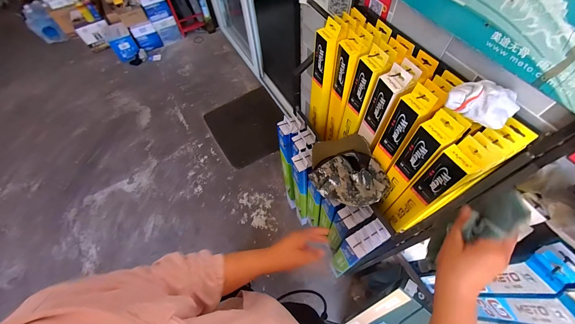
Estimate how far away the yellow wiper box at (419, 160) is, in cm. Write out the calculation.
Opposite edges: (378, 206), (467, 119)
True size ≈ 28.8 cm
Size in the image = √((467 − 378)² + (206 − 119)²) = 124 px
Focal length ≈ 250 px
Depth = focal length × true size ÷ size in the image = 250 × 28.8 ÷ 124 = 58.1 cm
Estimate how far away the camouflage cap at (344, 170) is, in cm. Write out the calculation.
Opposite edges: (308, 176), (387, 177)
True size ≈ 21.2 cm
Size in the image = √((387 − 308)² + (177 − 176)²) = 79 px
Depth = focal length × true size ÷ size in the image = 250 × 21.2 ÷ 79 = 67.1 cm
